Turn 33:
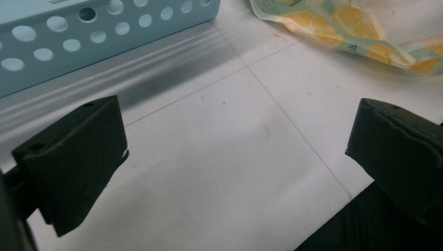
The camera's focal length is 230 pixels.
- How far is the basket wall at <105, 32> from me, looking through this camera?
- The camera is 133 millimetres from the basket wall at <105, 32>.
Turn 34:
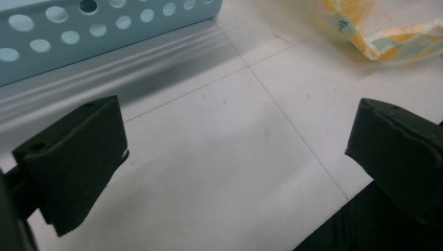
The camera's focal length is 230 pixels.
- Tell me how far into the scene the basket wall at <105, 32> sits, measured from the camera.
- Around 134 millimetres.
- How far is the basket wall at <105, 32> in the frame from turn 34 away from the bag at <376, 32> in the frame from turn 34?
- roughly 213 millimetres
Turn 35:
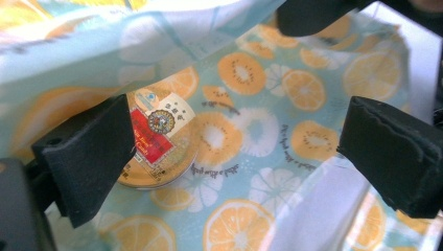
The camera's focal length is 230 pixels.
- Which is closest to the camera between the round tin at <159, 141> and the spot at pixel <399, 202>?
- The spot at pixel <399, 202> is closer to the camera.
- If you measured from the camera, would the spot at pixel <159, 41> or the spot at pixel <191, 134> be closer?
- The spot at pixel <159, 41> is nearer.
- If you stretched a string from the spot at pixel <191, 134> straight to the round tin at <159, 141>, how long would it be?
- It's about 23 millimetres.
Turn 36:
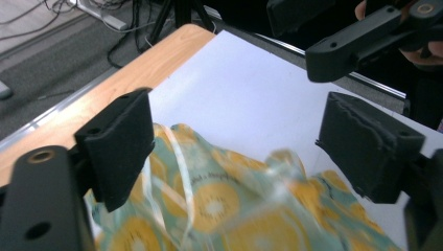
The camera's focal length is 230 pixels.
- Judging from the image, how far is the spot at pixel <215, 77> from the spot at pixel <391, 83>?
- They're about 1289 millimetres apart.
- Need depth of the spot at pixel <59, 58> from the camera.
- 1278 millimetres.
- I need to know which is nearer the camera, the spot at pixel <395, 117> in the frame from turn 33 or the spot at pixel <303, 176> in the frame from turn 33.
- The spot at pixel <395, 117> in the frame from turn 33 is closer to the camera.
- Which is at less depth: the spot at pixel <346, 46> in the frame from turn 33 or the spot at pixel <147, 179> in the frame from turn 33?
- It looks like the spot at pixel <147, 179> in the frame from turn 33 is nearer.
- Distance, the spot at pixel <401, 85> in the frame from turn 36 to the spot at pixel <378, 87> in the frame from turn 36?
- Around 109 millimetres, point to point.
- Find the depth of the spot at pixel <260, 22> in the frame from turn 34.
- The depth is 186 millimetres.
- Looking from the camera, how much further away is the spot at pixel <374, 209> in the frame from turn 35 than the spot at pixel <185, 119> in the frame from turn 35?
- The spot at pixel <374, 209> in the frame from turn 35 is 26 millimetres farther back.
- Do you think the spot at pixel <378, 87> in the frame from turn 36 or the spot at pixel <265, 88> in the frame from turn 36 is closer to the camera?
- The spot at pixel <265, 88> in the frame from turn 36, it seems.
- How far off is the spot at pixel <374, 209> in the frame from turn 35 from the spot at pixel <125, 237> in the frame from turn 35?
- 191 millimetres or so.
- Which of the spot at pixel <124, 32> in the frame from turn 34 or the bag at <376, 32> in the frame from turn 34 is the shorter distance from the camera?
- The spot at pixel <124, 32> in the frame from turn 34 is nearer the lens.
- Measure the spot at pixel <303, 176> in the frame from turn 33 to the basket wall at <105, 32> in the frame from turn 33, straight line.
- Straight line: 147 millimetres.
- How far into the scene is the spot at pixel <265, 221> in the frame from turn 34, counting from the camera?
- Its depth is about 124 millimetres.
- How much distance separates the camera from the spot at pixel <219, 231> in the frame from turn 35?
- Approximately 155 millimetres.
